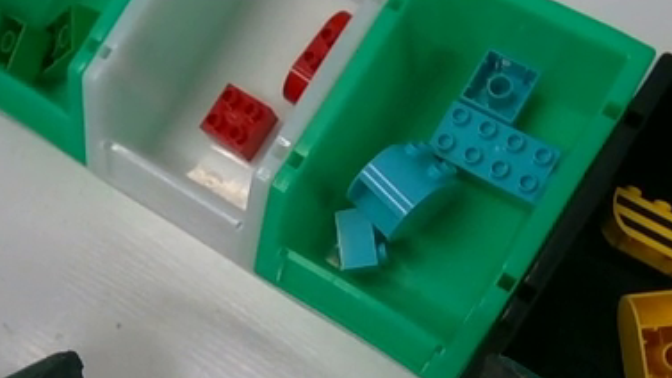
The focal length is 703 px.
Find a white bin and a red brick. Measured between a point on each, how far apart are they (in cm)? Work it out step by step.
White bin: pixel (179, 188), depth ≈ 37.8 cm
Red brick: pixel (240, 122), depth ≈ 40.4 cm
Gap across the image ≈ 5.1 cm
Depth gap = 40.4 − 37.8 = 2.6 cm
Distance = √(gap across the image² + depth gap²) = √(5.1² + 2.6²) = 5.7 cm
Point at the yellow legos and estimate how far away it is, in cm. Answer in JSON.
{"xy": [671, 356], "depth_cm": 32.8}
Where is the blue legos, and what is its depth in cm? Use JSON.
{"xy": [499, 154], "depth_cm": 37.0}
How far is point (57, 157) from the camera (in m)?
0.450
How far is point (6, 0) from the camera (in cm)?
43.5
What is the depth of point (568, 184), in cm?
30.6
